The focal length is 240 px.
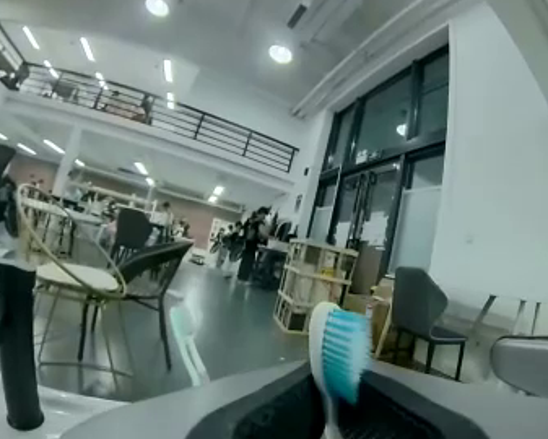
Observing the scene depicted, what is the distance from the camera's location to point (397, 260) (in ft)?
9.374

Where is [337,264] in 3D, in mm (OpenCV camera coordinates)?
(578, 414, 2179)

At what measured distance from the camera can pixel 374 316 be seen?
1.690 m

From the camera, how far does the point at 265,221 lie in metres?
4.640

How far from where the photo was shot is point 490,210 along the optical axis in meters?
1.574

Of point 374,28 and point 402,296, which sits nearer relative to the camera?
point 402,296

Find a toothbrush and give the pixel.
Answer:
[339,361]

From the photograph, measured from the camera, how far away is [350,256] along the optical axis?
220.0cm

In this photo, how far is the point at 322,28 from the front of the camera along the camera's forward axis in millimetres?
3957

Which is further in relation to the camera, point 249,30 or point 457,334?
point 249,30

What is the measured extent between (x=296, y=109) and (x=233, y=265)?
3990 mm

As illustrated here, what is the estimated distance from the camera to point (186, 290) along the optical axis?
9.524ft

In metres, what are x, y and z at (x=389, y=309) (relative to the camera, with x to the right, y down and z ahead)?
(0.891, 0.715, 1.699)

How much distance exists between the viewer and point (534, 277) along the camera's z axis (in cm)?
111.6

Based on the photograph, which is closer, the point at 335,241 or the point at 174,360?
the point at 174,360

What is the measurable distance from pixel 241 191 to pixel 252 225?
2.282m

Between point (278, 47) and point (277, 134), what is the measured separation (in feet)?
6.710

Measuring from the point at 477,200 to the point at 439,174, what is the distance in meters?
0.998
